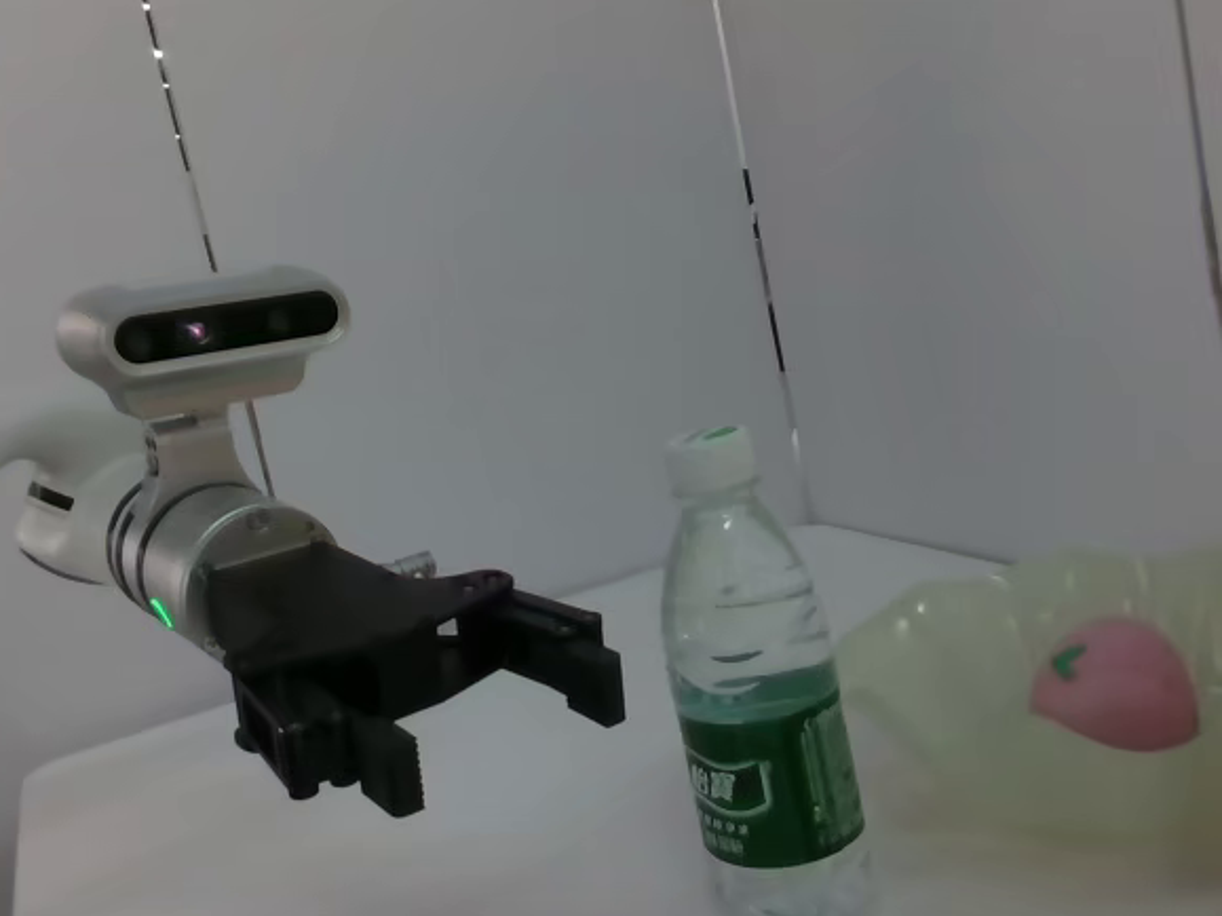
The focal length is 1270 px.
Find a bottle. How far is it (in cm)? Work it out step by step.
Pixel: (769, 724)
Edges: (672, 696), (834, 666)
Span in the image = sqrt((834 - 672)**2 + (696 - 666)**2) = 165 px
Actual span ~ 5.7 cm
Depth = focal length * actual span / span in the image = 1270 * 5.7 / 165 = 43.9 cm
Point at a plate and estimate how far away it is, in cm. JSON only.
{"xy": [938, 661], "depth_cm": 57.6}
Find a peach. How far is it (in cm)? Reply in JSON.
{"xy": [1117, 689], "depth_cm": 50.8}
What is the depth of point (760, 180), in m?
0.933
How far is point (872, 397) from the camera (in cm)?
88.0
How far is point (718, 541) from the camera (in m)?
0.439
